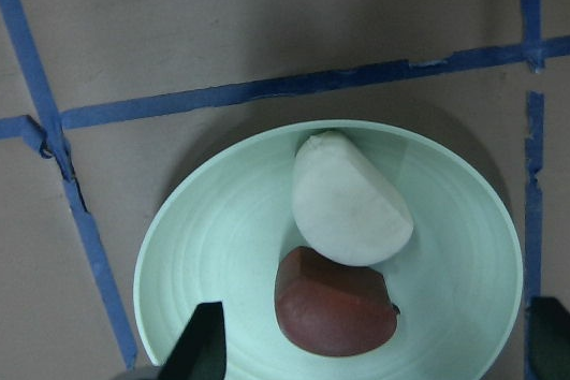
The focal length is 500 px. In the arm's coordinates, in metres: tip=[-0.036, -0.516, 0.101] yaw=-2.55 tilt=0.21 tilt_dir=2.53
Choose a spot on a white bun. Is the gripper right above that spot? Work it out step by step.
White bun: pixel (349, 215)
Going straight down, the gripper lands at: (352, 220)
Gap right in the image: about -0.001 m
Gap up in the image: about 0.003 m
Image right, in the arm's axes = (cos(yaw), sin(yaw)) = (cos(-2.55), sin(-2.55)) = (-0.830, -0.558)
Image up, in the arm's axes = (-sin(yaw), cos(yaw)) = (0.558, -0.830)
Move = gap right * image right + gap up * image up = -0.001 * (-0.830, -0.558) + 0.003 * (0.558, -0.830) = (0.003, -0.002) m
New position = tip + move = (-0.036, -0.516) + (0.003, -0.002) = (-0.033, -0.518) m
Length of the move = sqrt(0.003^2 + (-0.002)^2) = 0.004 m
Lined up (within 0.02 m)? 0.004 < 0.02, so yes
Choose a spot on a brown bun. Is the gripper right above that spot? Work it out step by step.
Brown bun: pixel (334, 300)
Going straight down, the gripper lands at: (352, 220)
Gap right in the image: about -0.009 m
Gap up in the image: about -0.044 m
Image right, in the arm's axes = (cos(yaw), sin(yaw)) = (cos(-2.55), sin(-2.55)) = (-0.830, -0.558)
Image up, in the arm's axes = (-sin(yaw), cos(yaw)) = (0.558, -0.830)
Move = gap right * image right + gap up * image up = -0.009 * (-0.830, -0.558) + (-0.044) * (0.558, -0.830) = (-0.017, 0.042) m
New position = tip + move = (-0.036, -0.516) + (-0.017, 0.042) = (-0.053, -0.474) m
Length of the move = sqrt((-0.017)^2 + 0.042^2) = 0.045 m
Lined up (within 0.02 m)? 0.045 >= 0.02, so no
